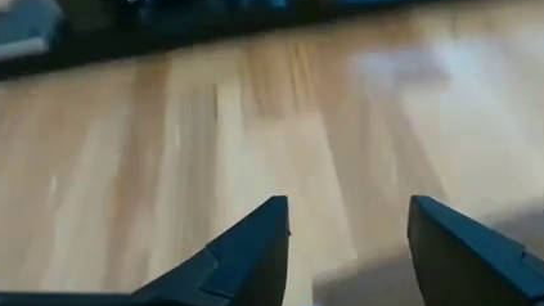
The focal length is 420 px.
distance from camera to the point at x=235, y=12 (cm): 27.8
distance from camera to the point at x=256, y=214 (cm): 9.2
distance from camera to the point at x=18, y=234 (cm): 20.3
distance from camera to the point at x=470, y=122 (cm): 20.3
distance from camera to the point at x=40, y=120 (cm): 26.0
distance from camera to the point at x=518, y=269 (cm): 6.3
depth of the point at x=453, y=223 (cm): 8.2
